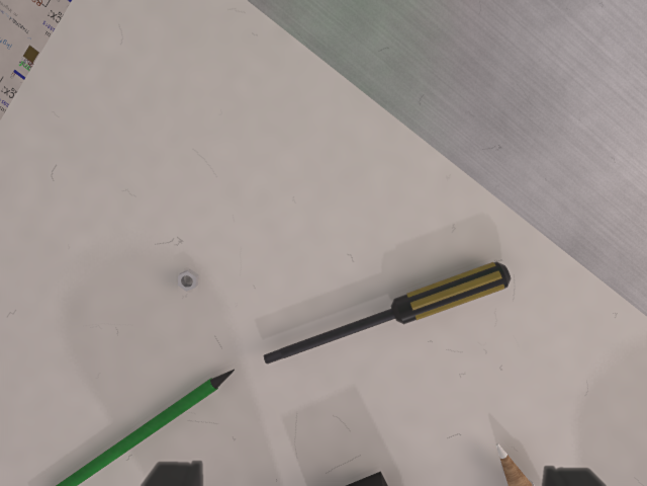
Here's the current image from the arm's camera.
1. the depth at the screwdriver @ x=414, y=306? In cm, please. Use a full sentence.
The screwdriver @ x=414, y=306 appears at a camera distance of 26.2 cm.
2. Work out how far the pen @ x=146, y=430 is from the camera's viewpoint. In cm, please. Use a full sentence.
The distance between the camera and the pen @ x=146, y=430 comes out to 28.8 cm.
3. distance camera the nut @ x=184, y=284
In cm, please. Use a full sentence.
From the lens, the nut @ x=184, y=284 is about 27.5 cm away.
4. Check whether the distance from the camera to the spot at x=596, y=35 exceeds 20 cm.
yep
5. What's the range from the camera to the spot at x=601, y=473? In cm, please. Use a full sentence.
The distance between the camera and the spot at x=601, y=473 comes out to 29.5 cm.
6. Depth of the spot at x=488, y=84 from the viewer? In cm, please. Use a full sentence.
Seen from the camera, the spot at x=488, y=84 lies at a depth of 25.4 cm.
7. What's the depth to the spot at x=226, y=221? In cm, please. Use a full sentence.
From where the picture was taken, the spot at x=226, y=221 is about 27.0 cm away.
